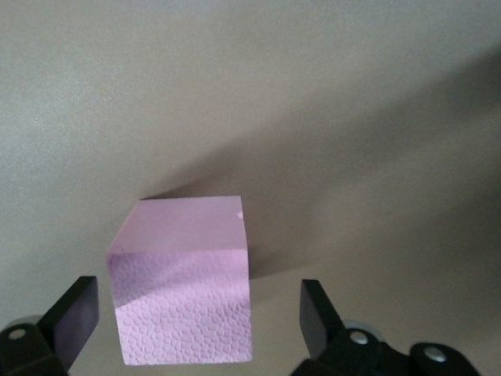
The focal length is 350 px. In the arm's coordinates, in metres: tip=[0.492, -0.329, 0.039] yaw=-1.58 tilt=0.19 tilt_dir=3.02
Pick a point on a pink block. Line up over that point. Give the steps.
Pink block: at (178, 255)
Where the gripper would land: (199, 296)
Gap right in the image ~ -0.007 m
Gap up in the image ~ 0.031 m
Image right, in the arm's axes = (cos(yaw), sin(yaw)) = (cos(-1.58), sin(-1.58)) = (-0.009, -1.000)
Image up, in the arm's axes = (-sin(yaw), cos(yaw)) = (1.000, -0.009)
Move = gap right * image right + gap up * image up = -0.007 * (-0.009, -1.000) + 0.031 * (1.000, -0.009) = (0.031, 0.007) m
Target = tip + move = (0.492, -0.329) + (0.031, 0.007) = (0.523, -0.322) m
Distance to move = sqrt(0.031**2 + 0.007**2) = 0.032 m
Lined up before the move (within 0.02 m)? 0.032 >= 0.02, so no
